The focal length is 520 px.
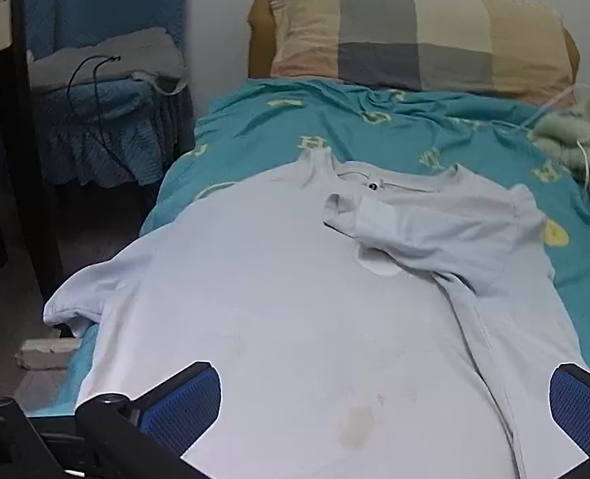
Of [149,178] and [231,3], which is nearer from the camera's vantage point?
[149,178]

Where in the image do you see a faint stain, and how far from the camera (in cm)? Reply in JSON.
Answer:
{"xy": [358, 423], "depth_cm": 32.1}

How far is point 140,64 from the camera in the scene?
1.110 metres

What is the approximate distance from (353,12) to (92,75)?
59.2 cm

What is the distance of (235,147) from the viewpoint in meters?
0.750

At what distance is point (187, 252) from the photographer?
49.1 centimetres

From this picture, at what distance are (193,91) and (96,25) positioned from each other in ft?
1.159

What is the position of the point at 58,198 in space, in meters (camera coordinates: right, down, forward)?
(-0.729, -0.124, 1.459)

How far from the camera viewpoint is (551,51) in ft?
3.504

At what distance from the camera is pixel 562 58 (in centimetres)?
107.4

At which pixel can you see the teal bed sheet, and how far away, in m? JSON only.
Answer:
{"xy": [258, 131], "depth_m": 0.816}

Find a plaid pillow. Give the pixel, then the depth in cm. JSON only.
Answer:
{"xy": [416, 45], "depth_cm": 103.3}

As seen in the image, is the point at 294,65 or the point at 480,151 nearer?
the point at 480,151

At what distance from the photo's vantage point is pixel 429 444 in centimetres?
30.4

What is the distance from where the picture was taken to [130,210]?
1410 millimetres

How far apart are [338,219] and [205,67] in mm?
1029

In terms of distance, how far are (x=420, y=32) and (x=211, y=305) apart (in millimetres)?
865

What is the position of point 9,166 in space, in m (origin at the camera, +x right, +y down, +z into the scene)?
(-0.518, -0.128, 0.818)

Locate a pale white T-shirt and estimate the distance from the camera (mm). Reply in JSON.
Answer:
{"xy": [299, 310], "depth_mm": 425}

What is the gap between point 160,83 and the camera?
1099 mm

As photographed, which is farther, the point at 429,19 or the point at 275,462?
the point at 429,19
